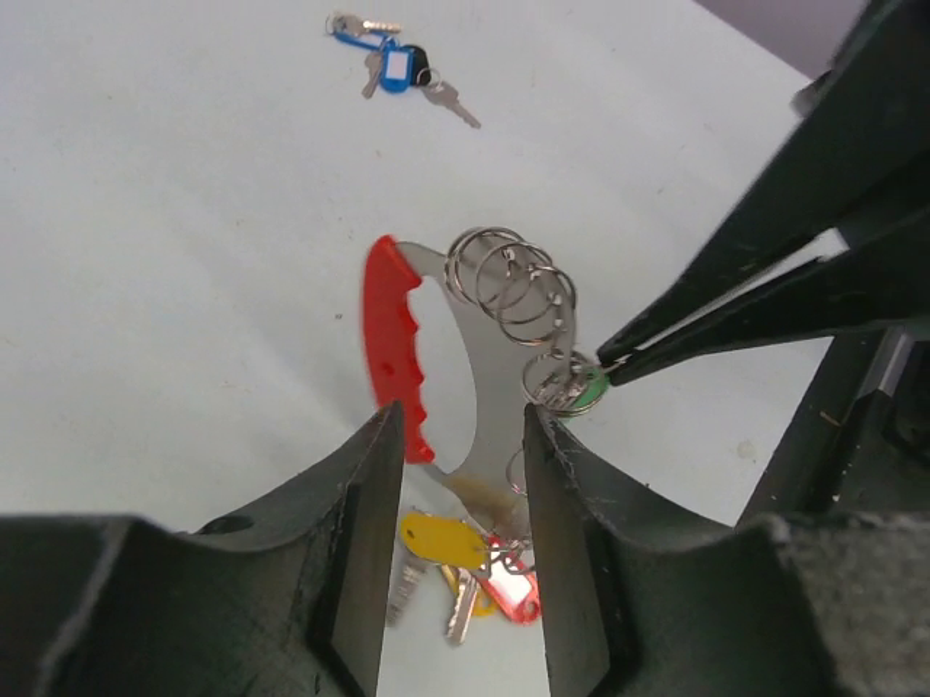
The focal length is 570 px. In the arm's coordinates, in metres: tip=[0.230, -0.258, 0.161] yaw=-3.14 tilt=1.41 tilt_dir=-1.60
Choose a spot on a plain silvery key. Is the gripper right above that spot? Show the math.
Plain silvery key: pixel (467, 596)
Where the gripper would land: (404, 541)
Error right in the image ≈ 0.032 m
Error up in the image ≈ -0.025 m
Image right, in the arm's axes = (cos(yaw), sin(yaw)) = (cos(-3.14), sin(-3.14)) = (-1.000, -0.002)
Image up, in the arm's axes = (-sin(yaw), cos(yaw)) = (0.002, -1.000)
Move = error right × image right + error up × image up = 0.032 × (-1.000, -0.002) + (-0.025) × (0.002, -1.000) = (-0.032, 0.025) m
Target = tip + move = (0.230, -0.258) + (-0.032, 0.025) = (0.198, -0.233) m
Length of the move = √((-0.032)² + 0.025²) = 0.041 m
Lined up (within 0.02 m)? 0.041 ≥ 0.02, so no
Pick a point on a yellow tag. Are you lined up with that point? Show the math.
Yellow tag: pixel (443, 540)
Where the gripper would land: (404, 541)
Error right in the image ≈ 0.018 m
Error up in the image ≈ -0.002 m
Image right, in the arm's axes = (cos(yaw), sin(yaw)) = (cos(-3.14), sin(-3.14)) = (-1.000, -0.002)
Image up, in the arm's axes = (-sin(yaw), cos(yaw)) = (0.002, -1.000)
Move = error right × image right + error up × image up = 0.018 × (-1.000, -0.002) + (-0.002) × (0.002, -1.000) = (-0.018, 0.002) m
Target = tip + move = (0.230, -0.258) + (-0.018, 0.002) = (0.212, -0.256) m
Length of the move = √((-0.018)² + 0.002²) = 0.018 m
Lined up (within 0.02 m)? 0.018 < 0.02, so yes
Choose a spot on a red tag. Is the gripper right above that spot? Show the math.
Red tag: pixel (515, 591)
Where the gripper would land: (404, 541)
Error right in the image ≈ 0.054 m
Error up in the image ≈ -0.023 m
Image right, in the arm's axes = (cos(yaw), sin(yaw)) = (cos(-3.14), sin(-3.14)) = (-1.000, -0.002)
Image up, in the arm's axes = (-sin(yaw), cos(yaw)) = (0.002, -1.000)
Move = error right × image right + error up × image up = 0.054 × (-1.000, -0.002) + (-0.023) × (0.002, -1.000) = (-0.054, 0.023) m
Target = tip + move = (0.230, -0.258) + (-0.054, 0.023) = (0.176, -0.235) m
Length of the move = √((-0.054)² + 0.023²) = 0.059 m
Lined up (within 0.02 m)? 0.059 ≥ 0.02, so no
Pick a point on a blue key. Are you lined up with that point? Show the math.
Blue key: pixel (398, 57)
Where the gripper would land: (404, 541)
Error right in the image ≈ -0.025 m
Error up in the image ≈ 0.352 m
Image right, in the arm's axes = (cos(yaw), sin(yaw)) = (cos(-3.14), sin(-3.14)) = (-1.000, -0.002)
Image up, in the arm's axes = (-sin(yaw), cos(yaw)) = (0.002, -1.000)
Move = error right × image right + error up × image up = -0.025 × (-1.000, -0.002) + 0.352 × (0.002, -1.000) = (0.026, -0.352) m
Target = tip + move = (0.230, -0.258) + (0.026, -0.352) = (0.256, -0.610) m
Length of the move = √(0.026² + (-0.352)²) = 0.353 m
Lined up (within 0.02 m)? 0.353 ≥ 0.02, so no
